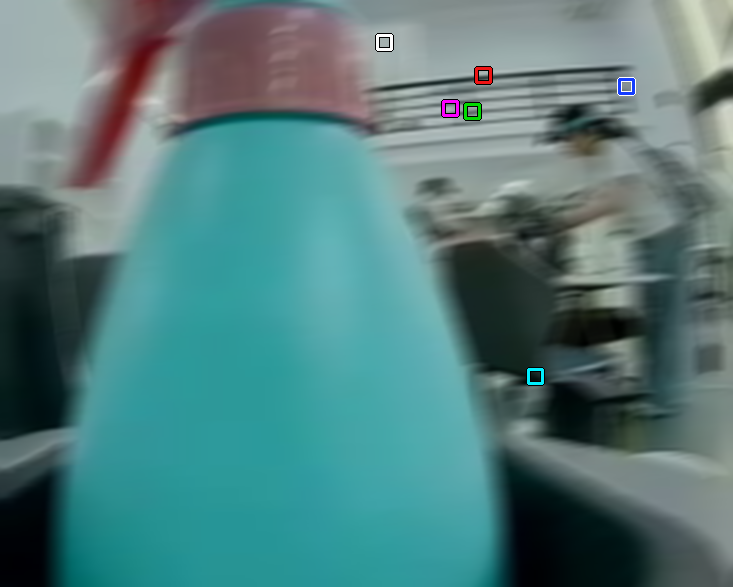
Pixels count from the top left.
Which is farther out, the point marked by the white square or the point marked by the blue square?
point marked by the white square
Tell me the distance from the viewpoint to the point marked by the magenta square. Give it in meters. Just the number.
6.11
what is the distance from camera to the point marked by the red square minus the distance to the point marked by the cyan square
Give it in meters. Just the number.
4.78
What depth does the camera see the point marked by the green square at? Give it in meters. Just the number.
6.05
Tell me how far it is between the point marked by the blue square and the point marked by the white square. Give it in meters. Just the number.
3.99
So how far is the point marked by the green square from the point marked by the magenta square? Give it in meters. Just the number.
0.34
